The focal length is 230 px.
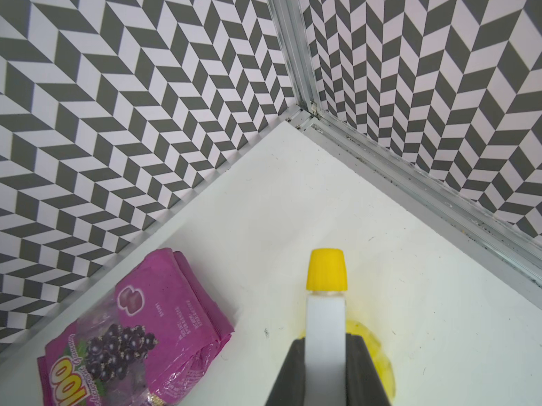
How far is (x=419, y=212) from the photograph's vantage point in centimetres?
28.6

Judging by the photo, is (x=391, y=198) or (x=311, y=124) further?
(x=311, y=124)

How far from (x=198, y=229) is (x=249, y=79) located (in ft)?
0.763

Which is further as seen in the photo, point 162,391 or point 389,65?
point 389,65

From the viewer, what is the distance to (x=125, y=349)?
10.34 inches

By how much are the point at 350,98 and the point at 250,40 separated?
0.165 metres

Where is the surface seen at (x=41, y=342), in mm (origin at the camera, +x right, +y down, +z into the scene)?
(-330, 192, 395)

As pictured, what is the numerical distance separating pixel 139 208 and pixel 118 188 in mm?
43

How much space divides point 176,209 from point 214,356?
0.239m

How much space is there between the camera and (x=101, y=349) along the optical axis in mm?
273

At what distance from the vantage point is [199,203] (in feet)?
1.343

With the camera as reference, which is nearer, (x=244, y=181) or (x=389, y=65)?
(x=389, y=65)

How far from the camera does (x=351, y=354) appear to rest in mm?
73

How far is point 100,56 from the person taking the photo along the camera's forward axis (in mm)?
282

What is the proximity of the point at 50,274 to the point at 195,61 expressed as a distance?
346 mm

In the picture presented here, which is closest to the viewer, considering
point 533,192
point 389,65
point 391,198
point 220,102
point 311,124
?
point 533,192

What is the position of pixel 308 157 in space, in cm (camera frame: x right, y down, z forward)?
(6.5, -6.8, 37.6)

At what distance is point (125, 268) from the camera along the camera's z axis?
40.1 cm

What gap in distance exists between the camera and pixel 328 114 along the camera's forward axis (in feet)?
1.411

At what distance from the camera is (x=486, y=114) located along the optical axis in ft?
0.649

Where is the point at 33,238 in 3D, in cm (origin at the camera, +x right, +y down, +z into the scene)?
(-29.4, 4.3, 34.8)

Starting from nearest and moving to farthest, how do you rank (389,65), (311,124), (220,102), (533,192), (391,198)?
(533,192) → (389,65) → (391,198) → (220,102) → (311,124)

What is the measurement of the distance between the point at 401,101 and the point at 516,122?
12.5 centimetres
